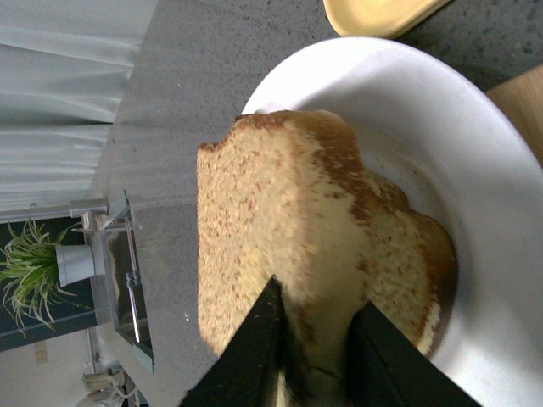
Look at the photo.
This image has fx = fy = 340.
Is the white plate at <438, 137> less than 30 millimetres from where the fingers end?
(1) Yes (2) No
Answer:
(2) No
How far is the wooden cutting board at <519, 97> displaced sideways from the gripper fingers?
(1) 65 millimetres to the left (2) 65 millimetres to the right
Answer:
(2) 65 millimetres to the right
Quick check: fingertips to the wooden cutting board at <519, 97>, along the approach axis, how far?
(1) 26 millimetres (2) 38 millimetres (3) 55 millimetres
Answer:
(1) 26 millimetres
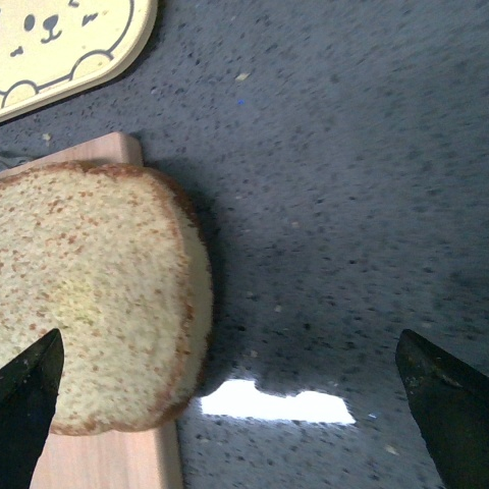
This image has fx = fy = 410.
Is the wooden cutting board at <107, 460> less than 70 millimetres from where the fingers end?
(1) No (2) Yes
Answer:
(1) No
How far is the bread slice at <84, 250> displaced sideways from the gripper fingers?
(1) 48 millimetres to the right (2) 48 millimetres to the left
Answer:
(2) 48 millimetres to the left
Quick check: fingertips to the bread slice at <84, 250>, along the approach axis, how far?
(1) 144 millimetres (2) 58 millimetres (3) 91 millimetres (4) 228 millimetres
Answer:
(2) 58 millimetres
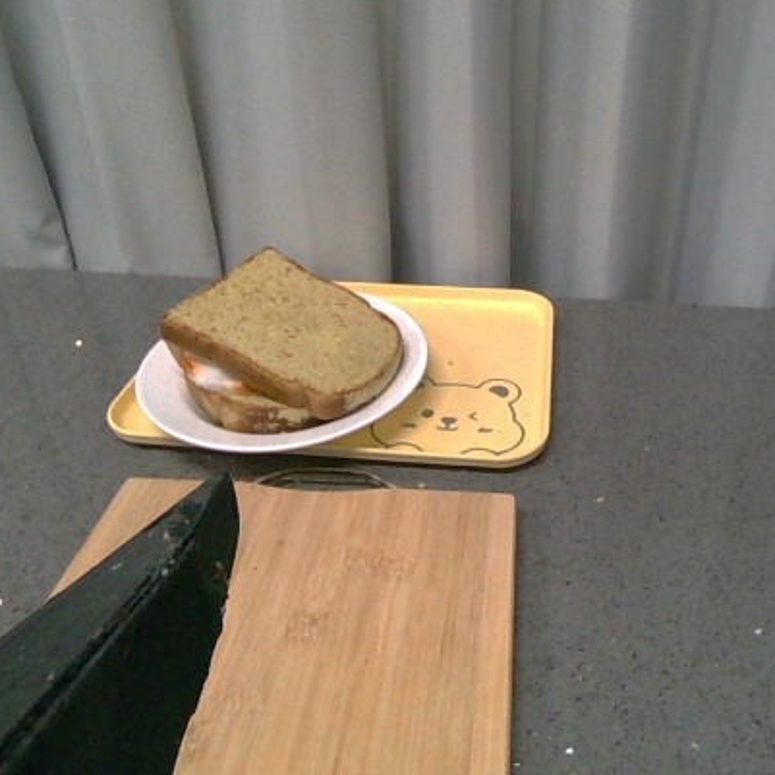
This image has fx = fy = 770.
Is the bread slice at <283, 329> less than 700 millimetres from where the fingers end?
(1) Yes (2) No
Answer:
(1) Yes
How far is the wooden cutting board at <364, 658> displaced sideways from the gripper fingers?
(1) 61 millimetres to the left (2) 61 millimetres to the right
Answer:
(1) 61 millimetres to the left
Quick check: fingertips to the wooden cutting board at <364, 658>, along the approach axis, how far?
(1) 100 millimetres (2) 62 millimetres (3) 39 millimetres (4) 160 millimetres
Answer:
(4) 160 millimetres
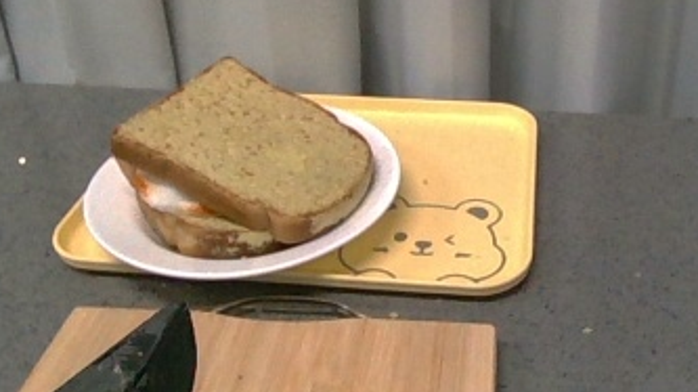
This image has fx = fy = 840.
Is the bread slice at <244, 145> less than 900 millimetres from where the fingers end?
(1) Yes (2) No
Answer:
(1) Yes
